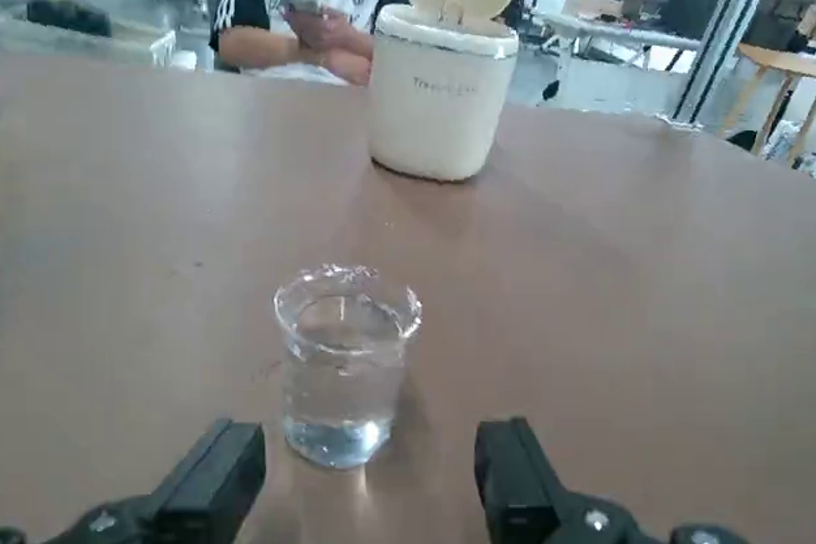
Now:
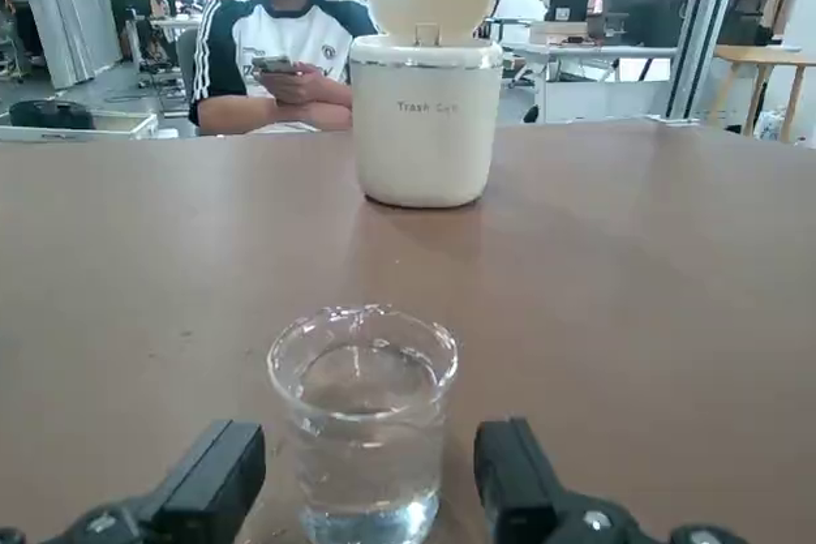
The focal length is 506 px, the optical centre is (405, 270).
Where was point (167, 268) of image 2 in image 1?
[185, 201]
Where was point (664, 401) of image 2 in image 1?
[592, 379]
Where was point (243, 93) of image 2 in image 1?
[265, 27]
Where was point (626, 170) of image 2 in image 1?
[620, 168]
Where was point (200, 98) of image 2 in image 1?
[222, 27]
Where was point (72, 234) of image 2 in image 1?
[98, 156]
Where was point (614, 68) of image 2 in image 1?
[645, 51]
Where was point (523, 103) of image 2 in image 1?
[545, 75]
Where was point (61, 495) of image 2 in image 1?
[94, 381]
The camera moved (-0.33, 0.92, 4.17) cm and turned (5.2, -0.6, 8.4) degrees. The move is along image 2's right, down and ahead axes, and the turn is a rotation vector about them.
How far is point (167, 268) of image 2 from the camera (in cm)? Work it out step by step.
In image 1: (185, 201)
Lens distortion: small
Without the rotation = (185, 201) rotated by (-5.2, 0.6, -8.4) degrees = (188, 279)
Shift in x = 188 - 167 = 21 px
Pixels from centre = 188 - 405 = -217 px
Depth = (focal length * move right - pixels from centre * move ahead) / shift = (506 * (-0.33) - (-217) * 4.17) / 21 = (-166.98 - (-904.89)) / 21 = 737.91 / 21 = 35.1 cm
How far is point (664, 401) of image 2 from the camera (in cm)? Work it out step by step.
In image 1: (592, 379)
Lens distortion: small
Without the rotation = (592, 379) rotated by (-5.2, 0.6, -8.4) degrees = (620, 399)
Shift in x = 620 - 664 = -44 px
Pixels from centre = 620 - 405 = 215 px
Depth = (focal length * move right - pixels from centre * move ahead) / shift = (506 * (-0.33) - 215 * 4.17) / (-44) = (-166.98 - 896.55) / (-44) = -1063.53 / (-44) = 24.2 cm
